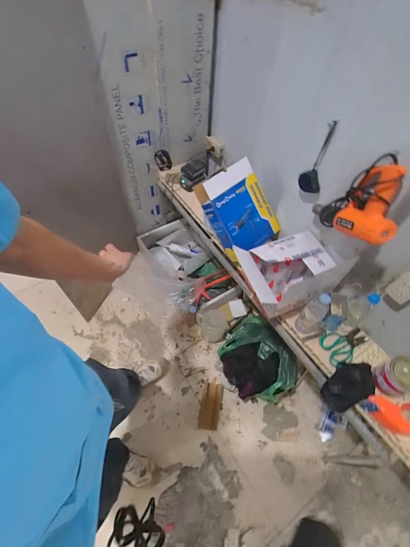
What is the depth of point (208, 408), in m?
1.271
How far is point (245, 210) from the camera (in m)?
1.055
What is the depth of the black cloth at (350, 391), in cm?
85.2
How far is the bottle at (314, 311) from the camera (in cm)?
89.3
